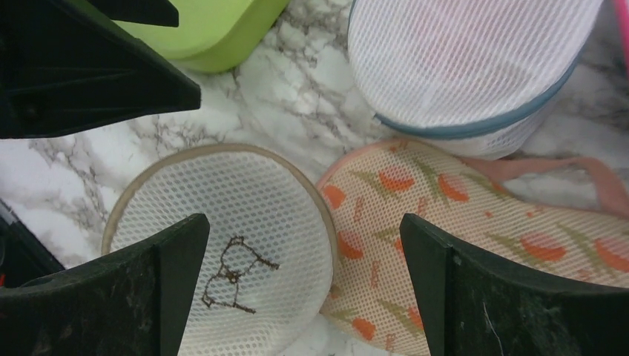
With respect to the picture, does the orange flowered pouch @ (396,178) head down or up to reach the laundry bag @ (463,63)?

Up.

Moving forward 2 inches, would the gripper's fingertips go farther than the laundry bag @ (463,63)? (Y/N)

N.

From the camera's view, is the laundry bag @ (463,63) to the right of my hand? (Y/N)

Y.

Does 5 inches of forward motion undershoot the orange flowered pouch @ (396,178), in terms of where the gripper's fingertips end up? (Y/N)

N.

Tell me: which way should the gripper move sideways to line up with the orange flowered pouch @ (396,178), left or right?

Right.

